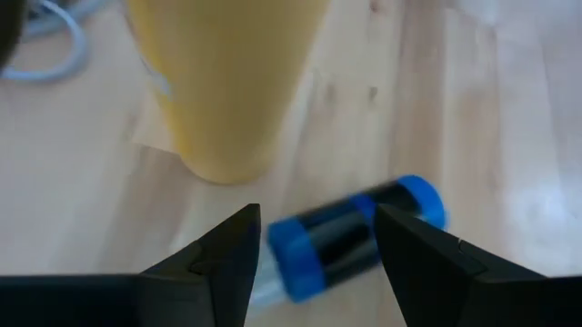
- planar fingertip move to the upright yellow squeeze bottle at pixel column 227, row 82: left 1 inch and up 2 inches
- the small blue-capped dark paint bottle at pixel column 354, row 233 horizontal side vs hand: right
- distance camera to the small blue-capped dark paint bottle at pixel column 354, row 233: 5 inches
